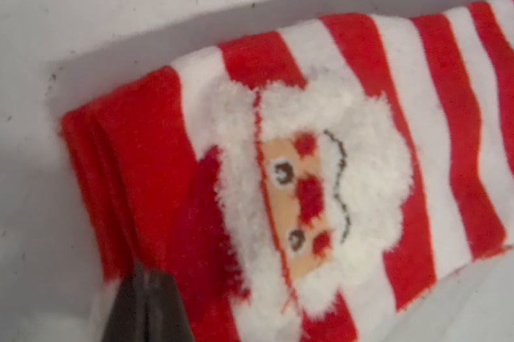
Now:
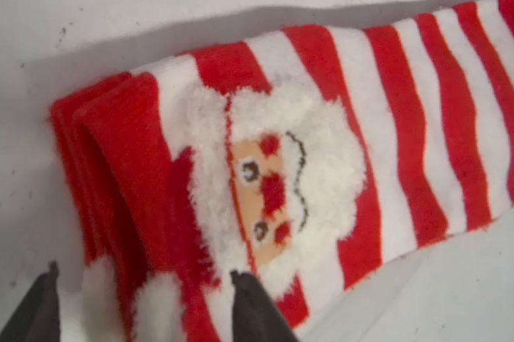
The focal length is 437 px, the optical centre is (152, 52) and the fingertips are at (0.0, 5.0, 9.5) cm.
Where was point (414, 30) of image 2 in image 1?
[467, 18]
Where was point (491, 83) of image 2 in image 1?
out of view
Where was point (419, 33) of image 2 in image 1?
[473, 23]
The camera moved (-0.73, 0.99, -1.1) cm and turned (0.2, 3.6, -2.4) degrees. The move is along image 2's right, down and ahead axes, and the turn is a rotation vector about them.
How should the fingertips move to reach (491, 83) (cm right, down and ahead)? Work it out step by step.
In image 1: out of view, so can't triangulate
Estimated depth ≈ 17.7 cm
Right of the camera = (x - centre x) · depth / focal length = (491 - 152) · 17.7 / 437 = 13.7 cm
Down from the camera = (y - centre y) · depth / focal length = (83 - 52) · 17.7 / 437 = 1.3 cm
Offset = (right, down, depth) - fingertips = (13.7, 1.3, 17.7) - (0.0, 5.0, 9.5) = (13.7, -3.7, 8.2) cm
If I closed now, would that point be between the fingertips? no
